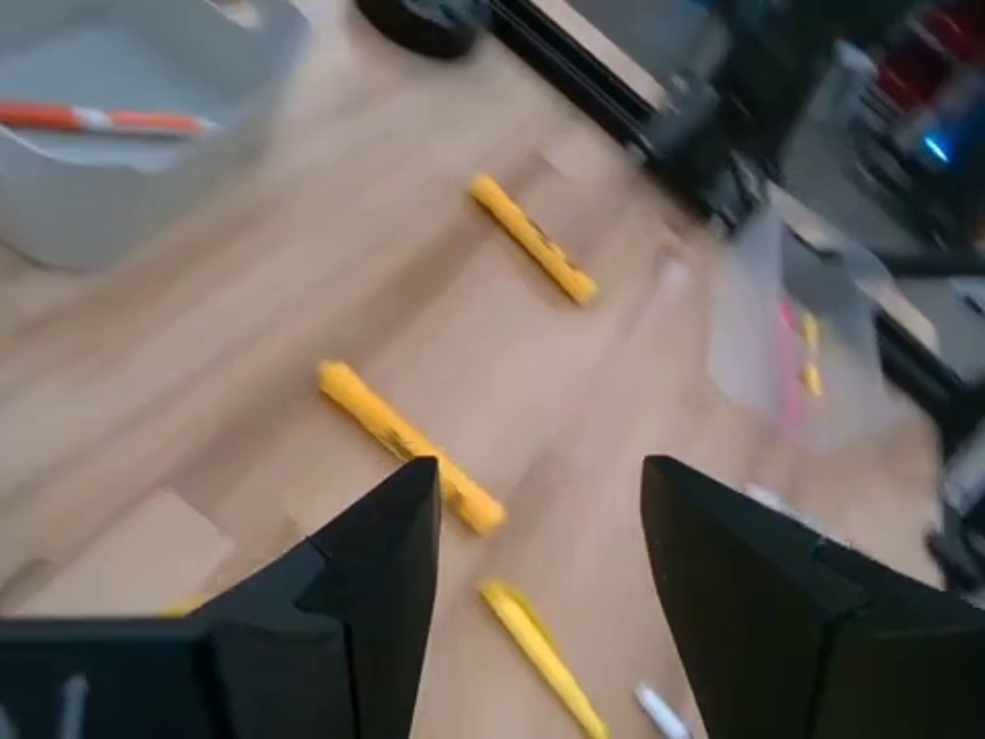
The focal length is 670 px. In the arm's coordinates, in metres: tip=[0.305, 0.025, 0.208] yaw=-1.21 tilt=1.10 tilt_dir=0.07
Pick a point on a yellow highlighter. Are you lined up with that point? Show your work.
Yellow highlighter: pixel (505, 598)
Where the gripper would land, going straight down: (246, 731)
Gap right in the image: about 0.108 m
Gap up in the image: about 0.066 m
Image right, in the arm's axes = (cos(yaw), sin(yaw)) = (cos(-1.21), sin(-1.21)) = (0.353, -0.936)
Image up, in the arm's axes = (-sin(yaw), cos(yaw)) = (0.936, 0.353)
Move = gap right * image right + gap up * image up = 0.108 * (0.353, -0.936) + 0.066 * (0.936, 0.353) = (0.100, -0.078) m
Goal = tip + move = (0.305, 0.025) + (0.100, -0.078) = (0.405, -0.053) m
Length of the move = sqrt(0.100^2 + (-0.078)^2) = 0.127 m
Lined up (within 0.02 m)? 0.127 >= 0.02, so no
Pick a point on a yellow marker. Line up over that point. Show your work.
Yellow marker: pixel (483, 512)
Where the gripper would land, going straight down: (246, 731)
Gap right in the image: about 0.092 m
Gap up in the image: about 0.107 m
Image right, in the arm's axes = (cos(yaw), sin(yaw)) = (cos(-1.21), sin(-1.21)) = (0.353, -0.936)
Image up, in the arm's axes = (-sin(yaw), cos(yaw)) = (0.936, 0.353)
Move = gap right * image right + gap up * image up = 0.092 * (0.353, -0.936) + 0.107 * (0.936, 0.353) = (0.133, -0.048) m
Goal = tip + move = (0.305, 0.025) + (0.133, -0.048) = (0.438, -0.023) m
Length of the move = sqrt(0.133^2 + (-0.048)^2) = 0.141 m
Already lined up (within 0.02 m)? 0.141 >= 0.02, so no
